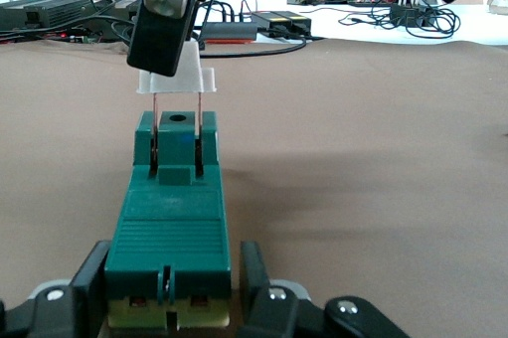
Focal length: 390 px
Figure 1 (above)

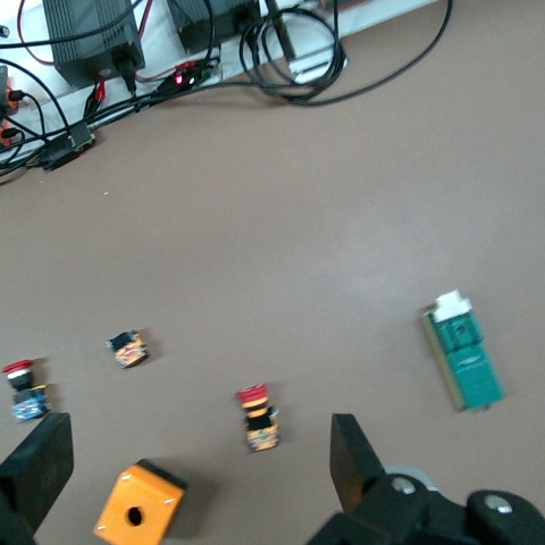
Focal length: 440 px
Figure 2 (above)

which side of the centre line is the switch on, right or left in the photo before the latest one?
left
